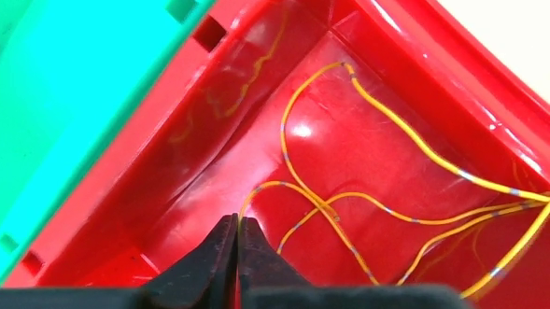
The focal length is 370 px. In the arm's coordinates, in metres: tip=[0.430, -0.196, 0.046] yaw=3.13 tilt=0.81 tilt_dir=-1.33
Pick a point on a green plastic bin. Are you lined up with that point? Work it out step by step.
Green plastic bin: at (65, 37)
Going straight down, the gripper lands at: (255, 210)
Gap right in the picture ≈ -0.094 m
Gap up in the picture ≈ 0.086 m
Picture right, in the arm's axes = (cos(yaw), sin(yaw)) = (cos(3.13), sin(3.13)) = (-1.000, 0.012)
Picture up, in the arm's axes = (-sin(yaw), cos(yaw)) = (-0.012, -1.000)
Move = gap right × picture right + gap up × picture up = -0.094 × (-1.000, 0.012) + 0.086 × (-0.012, -1.000) = (0.093, -0.087) m
New position = tip + move = (0.430, -0.196) + (0.093, -0.087) = (0.523, -0.283) m
Distance to move = √(0.093² + (-0.087)²) = 0.127 m
Lined up (within 0.02 m)? 0.127 ≥ 0.02, so no
